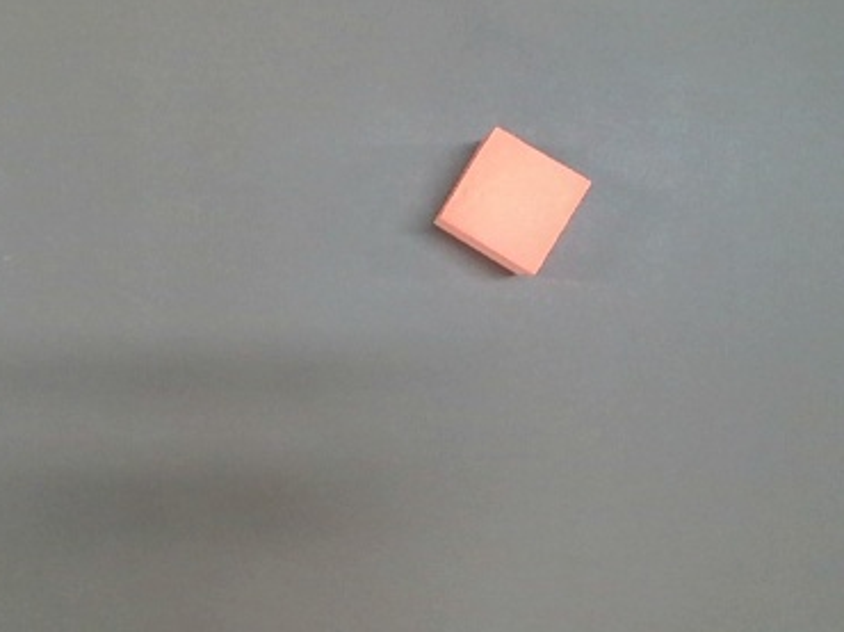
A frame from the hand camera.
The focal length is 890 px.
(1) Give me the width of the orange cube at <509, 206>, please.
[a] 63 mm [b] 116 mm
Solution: a
